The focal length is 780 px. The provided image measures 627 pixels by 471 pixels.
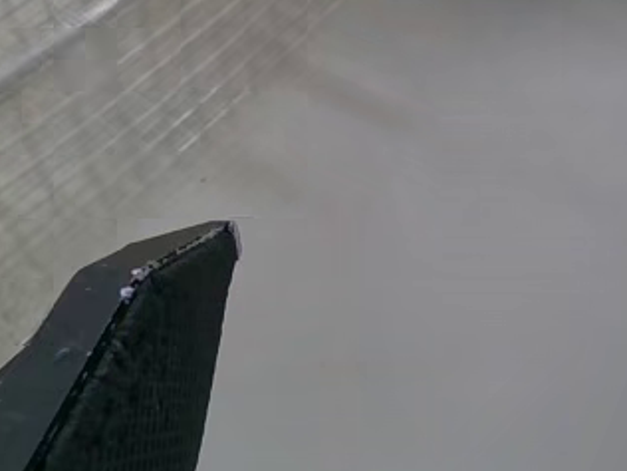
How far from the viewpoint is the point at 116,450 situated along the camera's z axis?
7.0 cm

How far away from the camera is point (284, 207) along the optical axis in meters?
0.28

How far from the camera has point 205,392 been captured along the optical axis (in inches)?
3.59

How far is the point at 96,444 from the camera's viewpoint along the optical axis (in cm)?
6.7

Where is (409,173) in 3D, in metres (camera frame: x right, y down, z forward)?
(0.036, -0.023, 0.291)

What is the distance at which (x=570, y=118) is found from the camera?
11.88 inches

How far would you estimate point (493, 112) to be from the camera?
30.4cm

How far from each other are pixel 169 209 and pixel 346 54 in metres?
0.10

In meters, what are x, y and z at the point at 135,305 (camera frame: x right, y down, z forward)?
(-0.016, 0.006, 0.074)

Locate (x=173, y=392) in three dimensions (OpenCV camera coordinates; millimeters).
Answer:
(-13, 15, 81)

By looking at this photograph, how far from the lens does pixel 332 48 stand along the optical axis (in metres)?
0.32

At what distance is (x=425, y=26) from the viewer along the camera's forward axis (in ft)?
1.07

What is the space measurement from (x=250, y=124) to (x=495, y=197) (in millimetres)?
96

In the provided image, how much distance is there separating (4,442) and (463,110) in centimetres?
26.4

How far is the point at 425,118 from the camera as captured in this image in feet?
1.00
